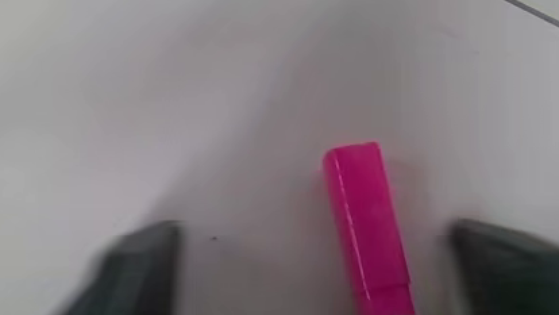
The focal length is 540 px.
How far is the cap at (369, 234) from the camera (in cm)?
9.2
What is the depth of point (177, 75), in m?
0.12
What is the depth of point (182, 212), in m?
0.11
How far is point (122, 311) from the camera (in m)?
0.07
